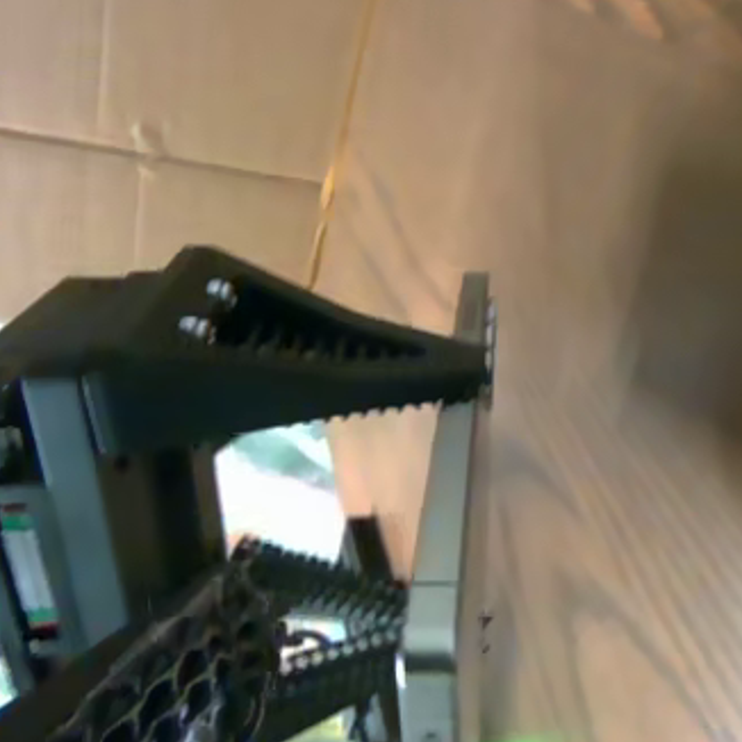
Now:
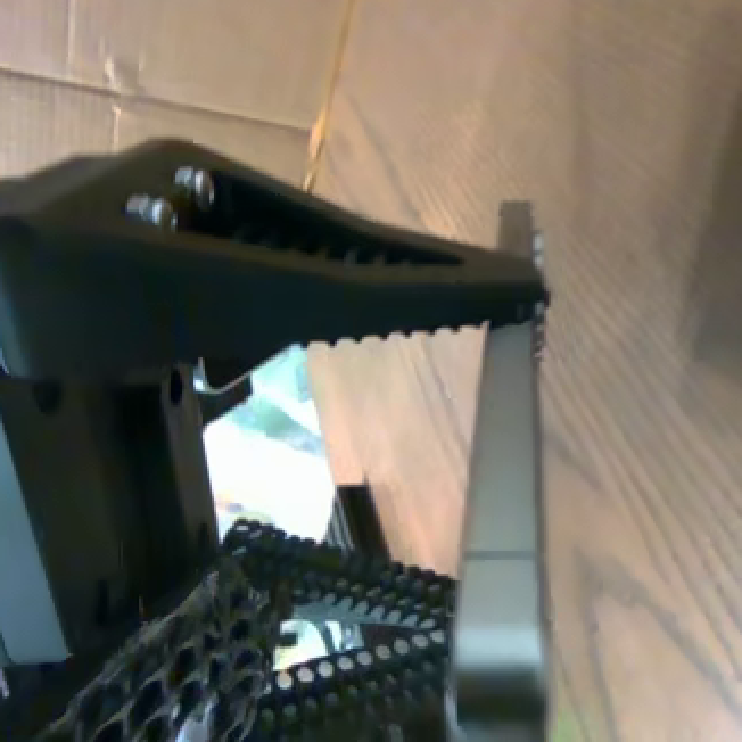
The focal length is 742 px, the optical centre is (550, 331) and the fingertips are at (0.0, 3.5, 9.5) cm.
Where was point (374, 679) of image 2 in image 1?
[356, 665]
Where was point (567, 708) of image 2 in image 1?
[548, 713]
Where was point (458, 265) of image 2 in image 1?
[421, 354]
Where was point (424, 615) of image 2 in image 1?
[394, 615]
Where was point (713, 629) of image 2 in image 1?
[670, 635]
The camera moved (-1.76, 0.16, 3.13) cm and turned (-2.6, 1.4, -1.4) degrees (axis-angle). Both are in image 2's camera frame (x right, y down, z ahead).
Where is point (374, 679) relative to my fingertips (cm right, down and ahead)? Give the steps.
Same point in image 1: (356, 665)
Lens distortion: small
With the camera's turn undone = (356, 665) rotated by (2.6, -1.4, 1.4) degrees = (333, 622)
Shift in y = 622 - 679 = -57 px
Pixels from centre = 622 - 331 = 291 px
Depth = (focal length * move down - pixels from centre * move ahead) / shift = (742 * 0.16 - 291 * 3.13) / (-57) = (118.72 - 910.83) / (-57) = -792.11 / (-57) = 13.9 cm
Right of the camera = (x - centre x) * depth / focal length = (374 - 550) * 13.9 / 742 = -3.3 cm
Down from the camera = (y - centre y) * depth / focal length = (679 - 331) * 13.9 / 742 = 6.5 cm
Offset = (right, down, depth) - fingertips = (-3.3, 6.5, 13.9) - (0.0, 3.5, 9.5) = (-3.3, 3.0, 4.4) cm
Would closing now pinch that exact spot? no
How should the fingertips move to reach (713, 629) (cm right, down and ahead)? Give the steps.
Same point in image 1: (670, 635)
Lens distortion: small
With the camera's turn undone = (670, 635) rotated by (2.6, -1.4, 1.4) degrees = (643, 598)
Shift in x = 643 - 713 = -70 px
Pixels from centre = 643 - 550 = 93 px
Depth = (focal length * move right - pixels from centre * move ahead) / shift = (742 * (-1.76) - 93 * 3.13) / (-70) = (-1305.92 - 291.09) / (-70) = -1597.01 / (-70) = 22.8 cm
Right of the camera = (x - centre x) * depth / focal length = (713 - 550) * 22.8 / 742 = 5.0 cm
Down from the camera = (y - centre y) * depth / focal length = (629 - 331) * 22.8 / 742 = 9.2 cm
Offset = (right, down, depth) - fingertips = (5.0, 9.2, 22.8) - (0.0, 3.5, 9.5) = (5.0, 5.7, 13.3) cm
Would closing now pinch that exact spot? no
